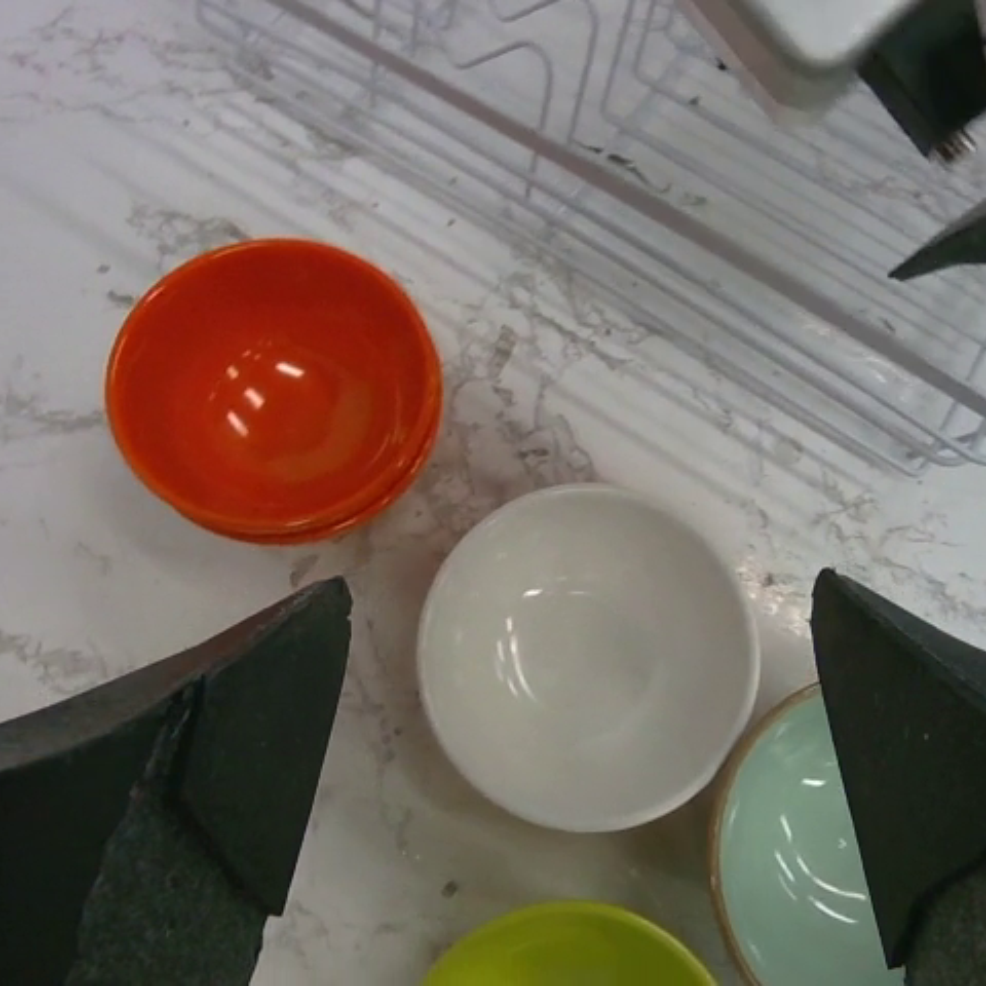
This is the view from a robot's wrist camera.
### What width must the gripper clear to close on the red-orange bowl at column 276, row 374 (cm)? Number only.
11.0

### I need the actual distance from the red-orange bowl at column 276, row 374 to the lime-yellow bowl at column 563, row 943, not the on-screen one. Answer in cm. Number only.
23.2

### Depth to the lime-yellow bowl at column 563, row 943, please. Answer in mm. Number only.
264

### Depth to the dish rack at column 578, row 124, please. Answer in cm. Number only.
39.8

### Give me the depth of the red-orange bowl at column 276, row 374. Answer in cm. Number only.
31.5

